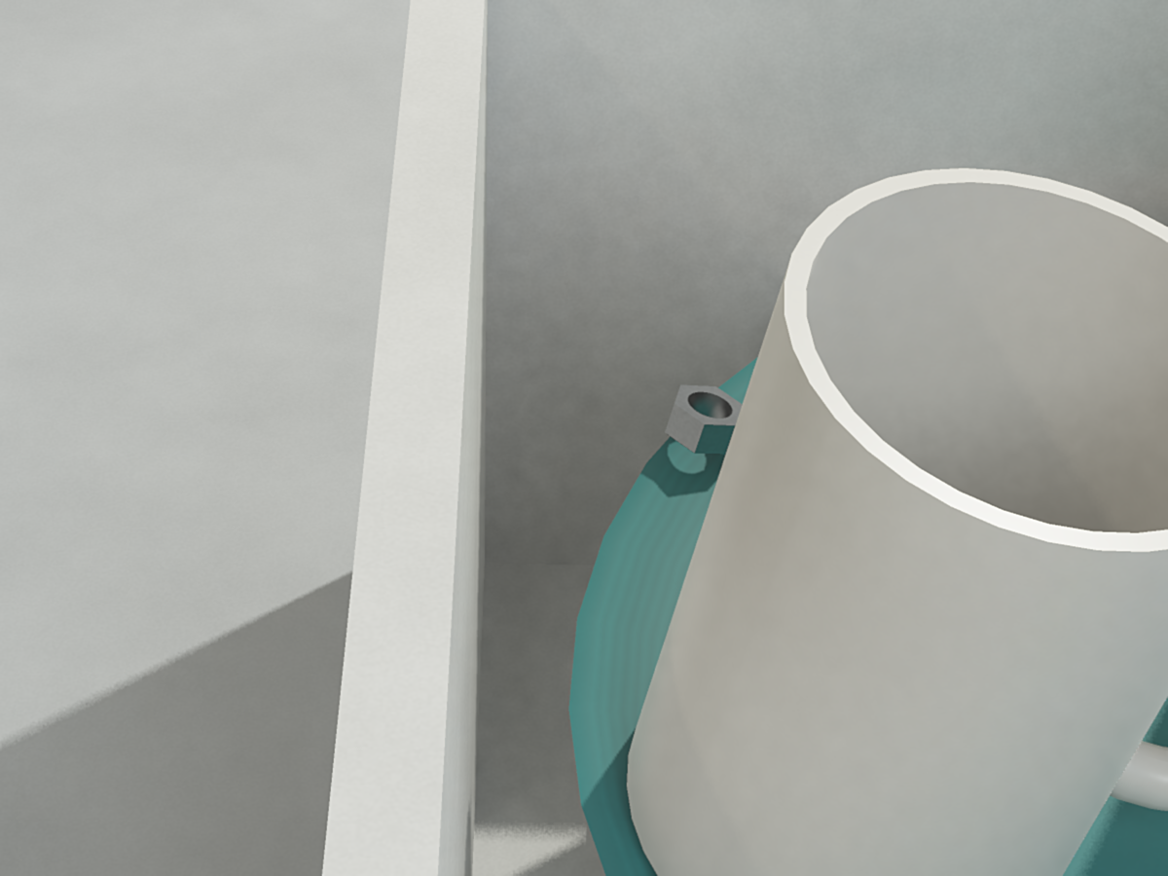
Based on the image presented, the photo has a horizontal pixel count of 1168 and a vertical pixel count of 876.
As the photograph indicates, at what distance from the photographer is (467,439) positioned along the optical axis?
37.1cm

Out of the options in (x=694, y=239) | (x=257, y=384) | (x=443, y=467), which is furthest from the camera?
(x=257, y=384)

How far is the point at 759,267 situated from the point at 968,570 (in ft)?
0.696

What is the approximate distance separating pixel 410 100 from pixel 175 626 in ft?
0.606

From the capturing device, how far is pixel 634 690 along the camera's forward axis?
402 mm

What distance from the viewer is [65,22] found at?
74.2 centimetres

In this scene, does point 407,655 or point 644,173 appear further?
point 644,173

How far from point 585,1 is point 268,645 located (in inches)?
6.74

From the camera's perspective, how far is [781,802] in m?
0.339

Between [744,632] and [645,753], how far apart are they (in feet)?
0.163

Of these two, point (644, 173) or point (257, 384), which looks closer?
point (644, 173)

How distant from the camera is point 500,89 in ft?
1.543

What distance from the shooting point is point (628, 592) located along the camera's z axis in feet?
1.366

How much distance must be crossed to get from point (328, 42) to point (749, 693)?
0.449 m

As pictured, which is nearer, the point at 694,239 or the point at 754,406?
the point at 754,406

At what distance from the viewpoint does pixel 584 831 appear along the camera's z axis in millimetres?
494

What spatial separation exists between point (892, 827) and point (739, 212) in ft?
0.619

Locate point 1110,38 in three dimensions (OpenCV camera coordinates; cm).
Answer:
(10.4, -7.9, 46.3)

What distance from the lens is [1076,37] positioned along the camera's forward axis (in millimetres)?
463

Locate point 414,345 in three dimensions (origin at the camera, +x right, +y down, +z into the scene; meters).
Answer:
(-0.025, -0.014, 0.349)

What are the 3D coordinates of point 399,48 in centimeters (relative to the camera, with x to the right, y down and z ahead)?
(-5.8, -12.3, 73.7)

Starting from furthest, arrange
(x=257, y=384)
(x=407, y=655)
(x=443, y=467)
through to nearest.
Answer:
(x=257, y=384) → (x=443, y=467) → (x=407, y=655)

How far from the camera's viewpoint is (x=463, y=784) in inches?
15.48
